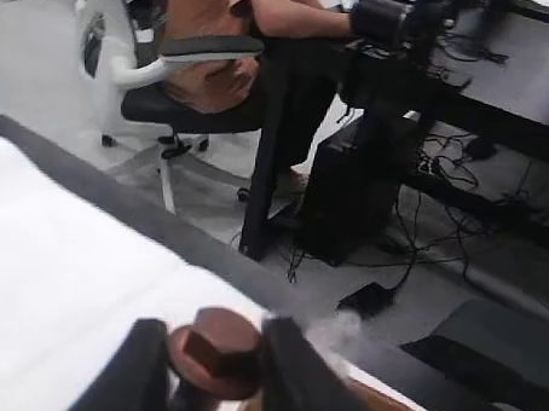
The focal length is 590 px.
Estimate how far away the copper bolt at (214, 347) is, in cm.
11.1
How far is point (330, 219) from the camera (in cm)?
164.3
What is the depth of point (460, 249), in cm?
181.3
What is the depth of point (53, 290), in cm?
57.1
